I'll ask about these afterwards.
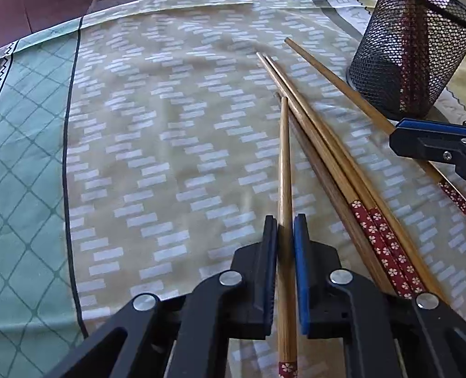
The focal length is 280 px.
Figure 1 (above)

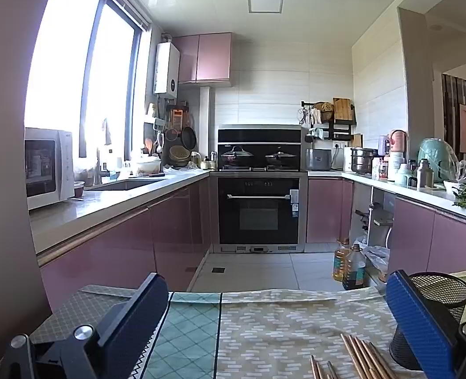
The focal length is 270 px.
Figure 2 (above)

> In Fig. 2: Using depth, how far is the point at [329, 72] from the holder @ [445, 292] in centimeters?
Approx. 307.7 centimeters.
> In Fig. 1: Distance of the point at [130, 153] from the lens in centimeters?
Approx. 15.6 centimeters.
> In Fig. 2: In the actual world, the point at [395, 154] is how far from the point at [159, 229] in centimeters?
Approx. 164.9 centimeters.
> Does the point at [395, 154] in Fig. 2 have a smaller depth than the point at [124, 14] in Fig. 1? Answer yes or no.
No.
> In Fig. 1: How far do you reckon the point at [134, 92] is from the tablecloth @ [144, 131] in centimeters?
Approx. 3.9 centimeters.
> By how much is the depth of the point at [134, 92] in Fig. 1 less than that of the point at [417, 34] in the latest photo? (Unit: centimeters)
134.4 centimeters.
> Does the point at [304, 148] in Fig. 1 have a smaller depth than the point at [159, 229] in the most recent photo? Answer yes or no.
Yes.
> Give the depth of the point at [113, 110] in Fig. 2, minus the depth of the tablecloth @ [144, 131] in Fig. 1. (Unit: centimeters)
189.1 centimeters.
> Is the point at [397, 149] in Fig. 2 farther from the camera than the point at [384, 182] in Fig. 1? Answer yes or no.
Yes.
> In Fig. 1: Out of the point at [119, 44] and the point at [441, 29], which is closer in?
The point at [441, 29].
